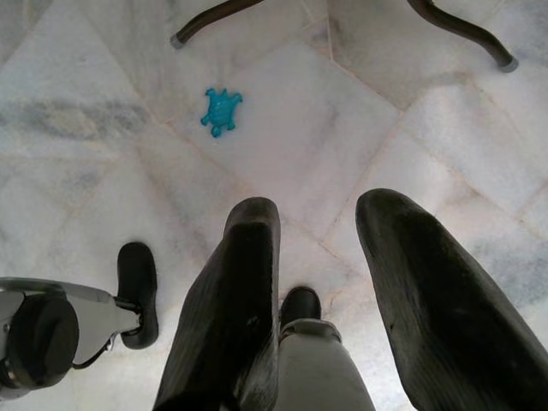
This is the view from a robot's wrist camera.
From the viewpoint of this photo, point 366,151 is 0.639m away.
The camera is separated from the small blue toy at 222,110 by 0.641m.
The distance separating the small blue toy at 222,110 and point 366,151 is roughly 0.280m.
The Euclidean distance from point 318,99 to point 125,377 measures 0.638m.
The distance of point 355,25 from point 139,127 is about 0.460m.
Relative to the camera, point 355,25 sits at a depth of 0.654m.
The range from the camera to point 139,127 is 0.671m.
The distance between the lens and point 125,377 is 0.648m.
